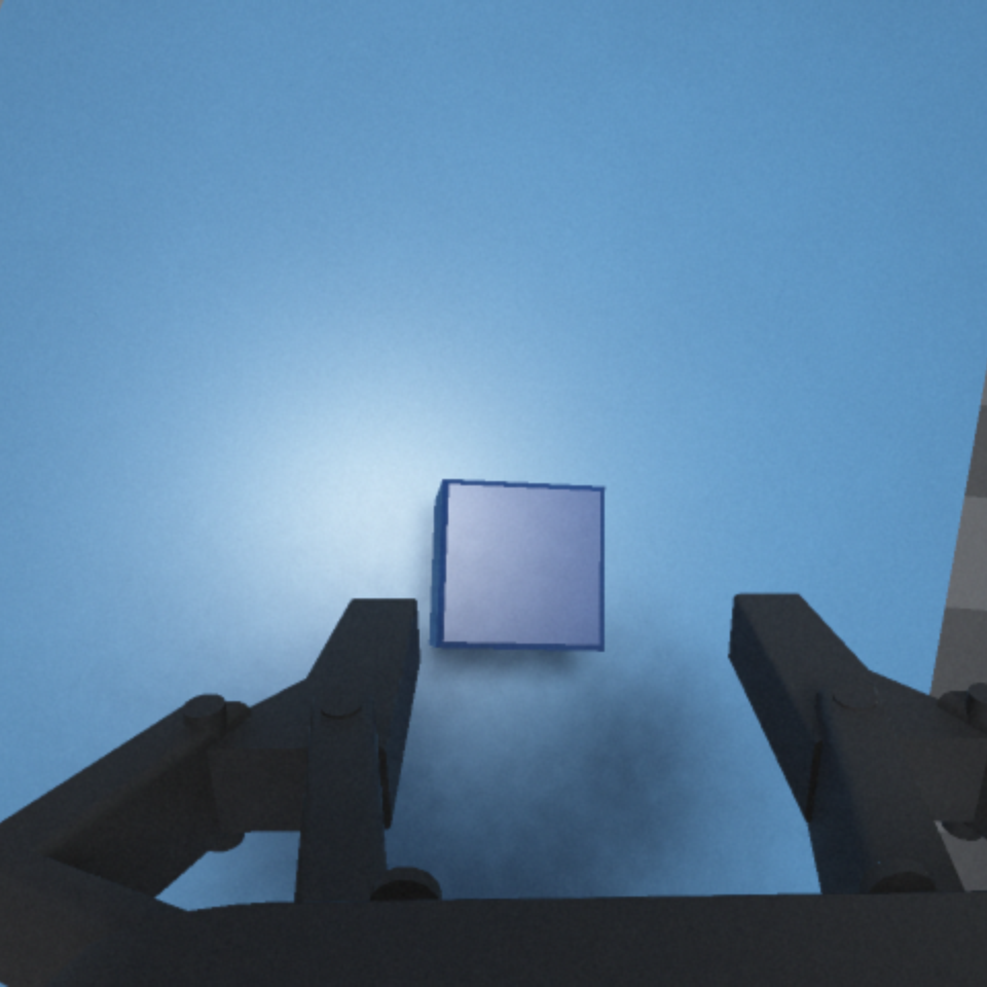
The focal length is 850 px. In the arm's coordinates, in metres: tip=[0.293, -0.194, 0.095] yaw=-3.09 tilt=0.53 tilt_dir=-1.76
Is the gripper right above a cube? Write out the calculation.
Cube: at (519, 566)
Spot straight below the gripper: (531, 628)
Gap right in the picture ≈ -0.002 m
Gap up in the picture ≈ 0.012 m
Picture right, in the arm's axes = (cos(yaw), sin(yaw)) = (cos(-3.09), sin(-3.09)) = (-0.999, -0.052)
Picture up, in the arm's axes = (-sin(yaw), cos(yaw)) = (0.052, -0.999)
Move = gap right * picture right + gap up * picture up = -0.002 * (-0.999, -0.052) + 0.012 * (0.052, -0.999) = (0.003, -0.012) m
New position = tip + move = (0.293, -0.194) + (0.003, -0.012) = (0.296, -0.206) m
Distance to move = sqrt(0.003^2 + (-0.012)^2) = 0.012 m
Lined up (within 0.02 m)? 0.012 < 0.02, so yes
